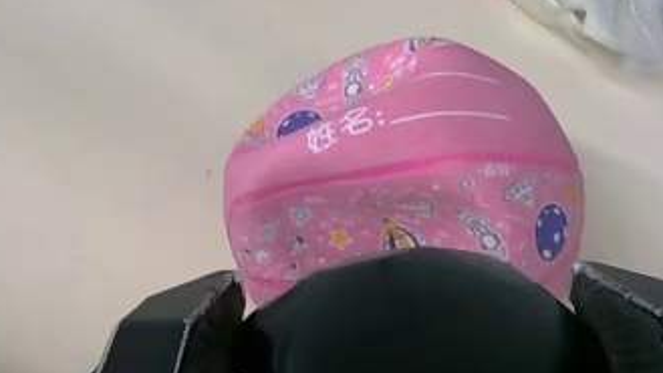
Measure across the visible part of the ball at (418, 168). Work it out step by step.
Physical size: about 15.9 cm
Edge pixels: (225, 172), (580, 165)
Size in pixels = sqrt((580 - 225)^2 + (172 - 165)^2) = 355 px
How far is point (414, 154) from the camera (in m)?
0.320
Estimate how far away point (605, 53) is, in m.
0.571
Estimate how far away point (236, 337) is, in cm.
9.3
